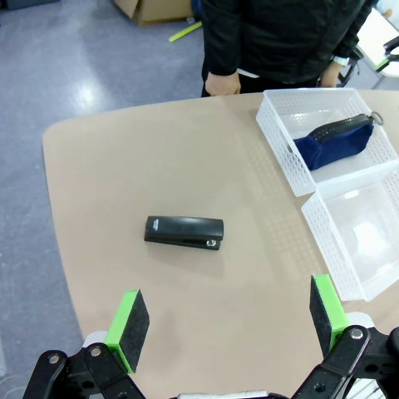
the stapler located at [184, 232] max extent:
11.2 centimeters
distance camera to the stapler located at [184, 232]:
42.7 centimeters
